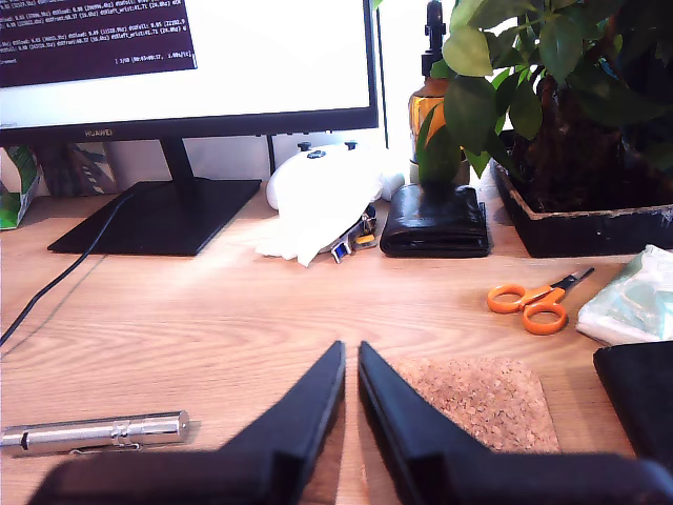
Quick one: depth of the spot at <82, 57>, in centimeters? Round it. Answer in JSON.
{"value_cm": 44}
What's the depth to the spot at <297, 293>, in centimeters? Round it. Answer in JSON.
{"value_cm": 40}
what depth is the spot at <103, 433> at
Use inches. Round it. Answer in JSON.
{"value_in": 11}
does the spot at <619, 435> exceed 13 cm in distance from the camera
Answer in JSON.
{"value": true}
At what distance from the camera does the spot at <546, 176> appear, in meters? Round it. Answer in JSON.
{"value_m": 0.43}
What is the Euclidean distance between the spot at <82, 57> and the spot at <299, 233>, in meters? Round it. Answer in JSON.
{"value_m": 0.25}
